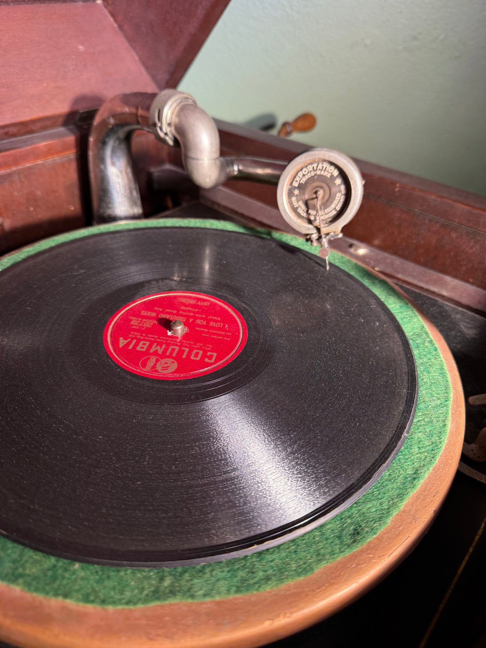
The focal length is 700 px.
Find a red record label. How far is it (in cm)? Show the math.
Location: (169, 349)
Opposite edges: (103, 340), (247, 331)
Size in pixels = √((247 - 103)² + (340 - 331)²) = 144 px
Physical size ≈ 8.0 cm
Distance from the camera = focal length · physical size / size in pixels = 700 · 8.0 / 144 = 38.9 cm
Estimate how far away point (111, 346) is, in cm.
37.4
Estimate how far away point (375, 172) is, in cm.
46.2
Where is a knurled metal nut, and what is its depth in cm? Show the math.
Location: (165, 113)
Opposite edges: (157, 139), (174, 88)
Size in pixels = √((174 - 157)² + (139 - 88)²) = 54 px
Physical size ≈ 3.2 cm
Distance from the camera = focal length · physical size / size in pixels = 700 · 3.2 / 54 = 41.5 cm
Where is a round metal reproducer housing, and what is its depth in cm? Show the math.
Location: (320, 191)
Opposite edges: (290, 224), (350, 159)
Size in pixels = √((350 - 290)² + (224 - 159)²) = 88 px
Physical size ≈ 5.3 cm
Distance from the camera = focal length · physical size / size in pixels = 700 · 5.3 / 88 = 42.2 cm
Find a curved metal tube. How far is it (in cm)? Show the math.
Location: (170, 132)
Opposite edges: (88, 153), (284, 163)
Size in pixels = √((284 - 88)² + (163 - 153)²) = 196 px
Physical size ≈ 12.5 cm
Distance from the camera = focal length · physical size / size in pixels = 700 · 12.5 / 196 = 44.6 cm
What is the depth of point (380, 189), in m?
0.458
